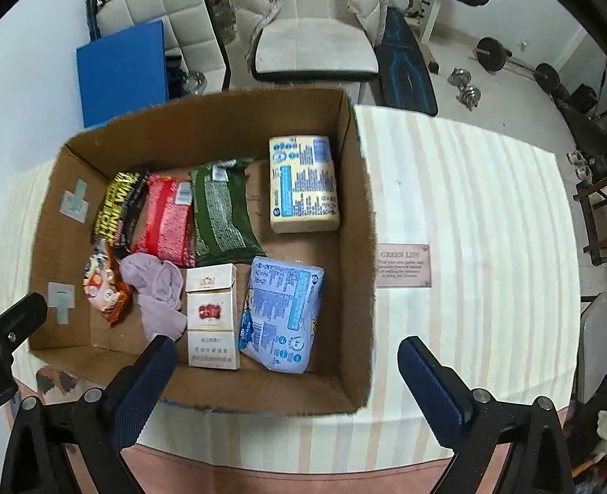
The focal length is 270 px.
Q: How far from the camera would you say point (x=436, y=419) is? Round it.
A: 7 cm
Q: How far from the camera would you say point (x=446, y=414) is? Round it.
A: 6 cm
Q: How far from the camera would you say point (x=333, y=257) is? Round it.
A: 27 cm
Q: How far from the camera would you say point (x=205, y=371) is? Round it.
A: 22 cm
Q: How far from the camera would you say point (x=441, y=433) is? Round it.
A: 6 cm
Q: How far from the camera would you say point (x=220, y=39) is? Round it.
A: 63 cm
